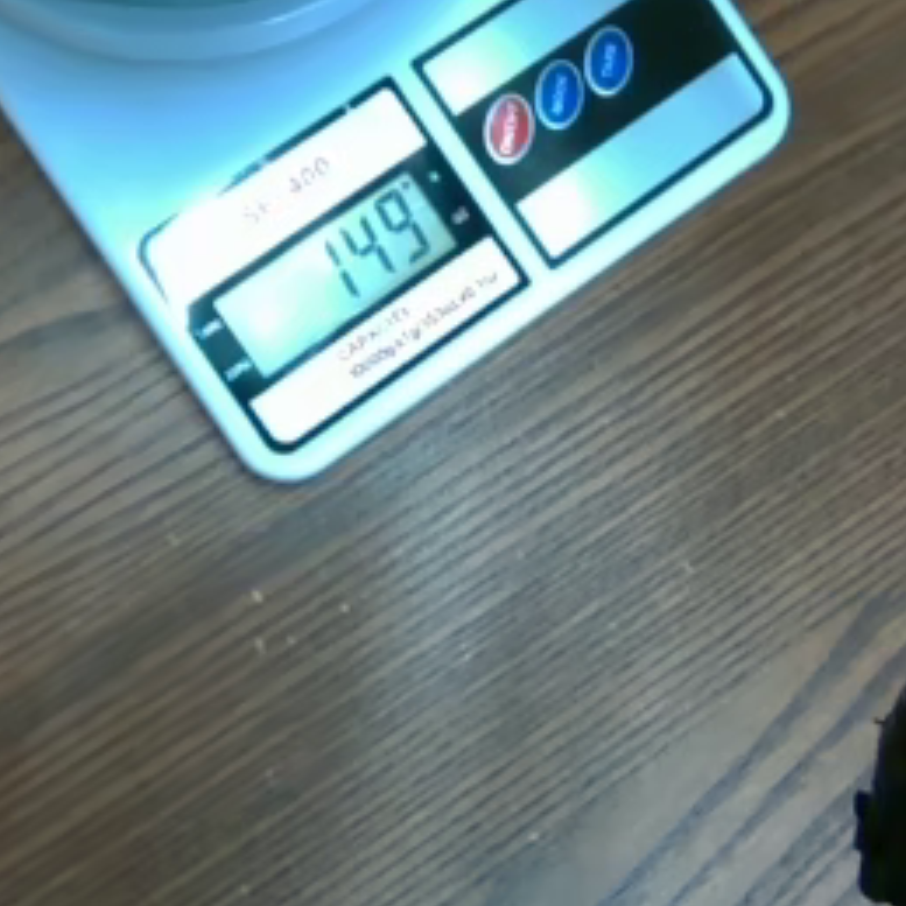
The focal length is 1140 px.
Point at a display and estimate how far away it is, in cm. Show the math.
Position in the image: (320, 288)
Edge pixels: (242, 342), (432, 205)
Apparent size = sqrt((432 - 242)^2 + (342 - 205)^2) = 234 px
True size ≈ 5.1 cm
Depth = focal length * true size / apparent size = 1140 * 5.1 / 234 = 24.8 cm
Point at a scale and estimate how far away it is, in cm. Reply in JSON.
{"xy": [365, 155], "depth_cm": 24.9}
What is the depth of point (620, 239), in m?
0.26
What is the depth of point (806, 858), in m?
0.25
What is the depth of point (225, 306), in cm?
24.4
